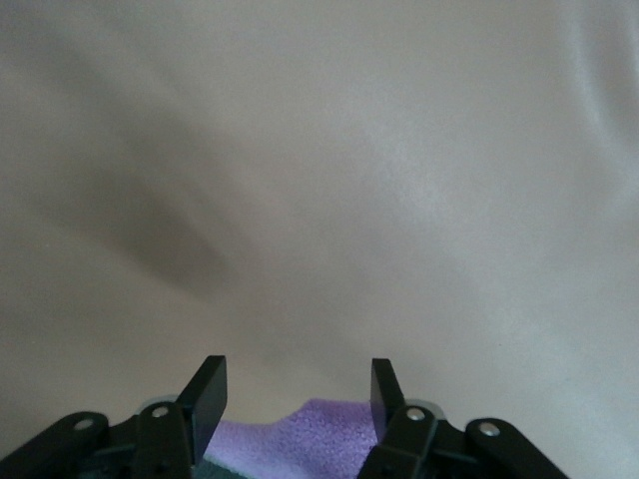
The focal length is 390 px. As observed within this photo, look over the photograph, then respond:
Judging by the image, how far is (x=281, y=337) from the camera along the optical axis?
475mm

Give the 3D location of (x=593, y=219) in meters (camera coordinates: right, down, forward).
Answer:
(0.321, -0.029, 0.454)

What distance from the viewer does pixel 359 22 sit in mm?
321

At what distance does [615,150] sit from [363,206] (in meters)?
0.277

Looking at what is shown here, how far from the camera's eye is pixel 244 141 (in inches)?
13.96

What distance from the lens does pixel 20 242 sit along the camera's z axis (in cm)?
36.8

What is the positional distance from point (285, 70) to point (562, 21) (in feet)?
0.827

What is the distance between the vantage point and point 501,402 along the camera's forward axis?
1.966ft

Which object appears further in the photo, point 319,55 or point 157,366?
point 157,366

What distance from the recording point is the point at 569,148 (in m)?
0.405

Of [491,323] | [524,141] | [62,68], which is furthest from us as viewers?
[491,323]

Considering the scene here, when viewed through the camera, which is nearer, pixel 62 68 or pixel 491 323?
pixel 62 68

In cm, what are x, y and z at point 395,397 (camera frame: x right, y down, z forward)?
(2.4, 5.0, 12.5)

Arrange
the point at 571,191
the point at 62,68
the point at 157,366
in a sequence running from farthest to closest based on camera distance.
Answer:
the point at 157,366 → the point at 571,191 → the point at 62,68

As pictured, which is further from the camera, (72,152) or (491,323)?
(491,323)

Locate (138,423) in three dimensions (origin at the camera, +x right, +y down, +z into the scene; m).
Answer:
(-0.053, 0.051, 0.109)

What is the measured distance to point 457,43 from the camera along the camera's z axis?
34.1cm

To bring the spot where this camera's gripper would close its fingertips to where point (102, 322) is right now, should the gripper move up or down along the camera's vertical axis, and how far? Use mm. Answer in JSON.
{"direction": "down", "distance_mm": 25}

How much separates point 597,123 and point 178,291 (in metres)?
0.475

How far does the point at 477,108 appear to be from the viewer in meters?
0.372

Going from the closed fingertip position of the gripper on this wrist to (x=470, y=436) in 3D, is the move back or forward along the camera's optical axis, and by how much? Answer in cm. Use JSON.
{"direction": "back", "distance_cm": 6.1}

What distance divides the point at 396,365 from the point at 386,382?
41.4cm

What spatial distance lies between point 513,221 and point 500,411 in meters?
0.344

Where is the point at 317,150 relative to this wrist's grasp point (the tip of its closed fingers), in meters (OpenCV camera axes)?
(0.005, -0.151, 0.205)

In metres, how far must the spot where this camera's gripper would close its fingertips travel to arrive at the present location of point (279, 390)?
0.379

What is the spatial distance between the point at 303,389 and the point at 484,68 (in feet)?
1.423

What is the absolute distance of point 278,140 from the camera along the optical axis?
35.9 cm
